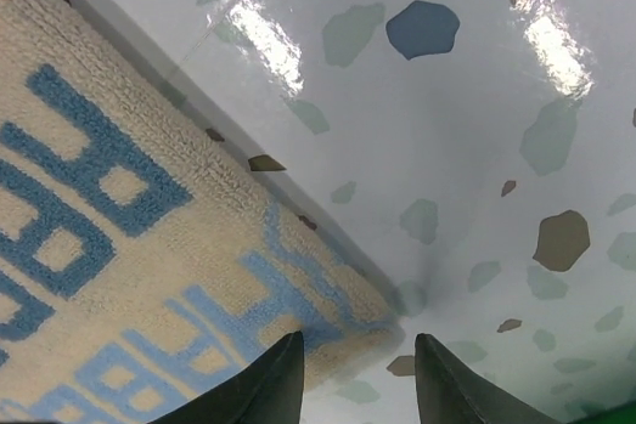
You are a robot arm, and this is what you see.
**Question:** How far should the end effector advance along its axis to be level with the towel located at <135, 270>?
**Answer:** 1.6 cm

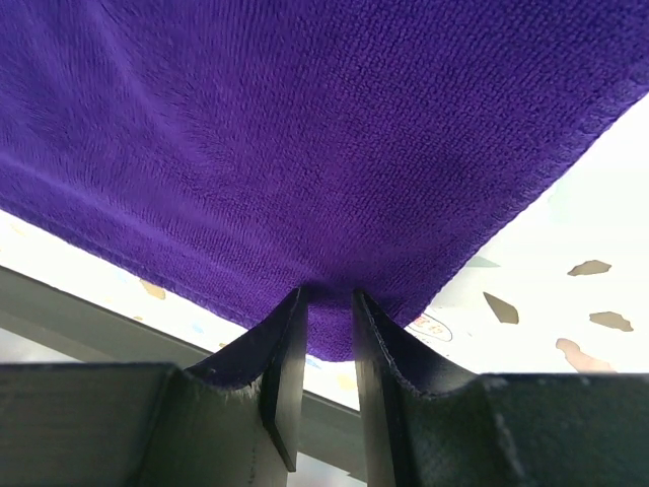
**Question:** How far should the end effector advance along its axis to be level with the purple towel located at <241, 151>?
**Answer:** 1.1 cm

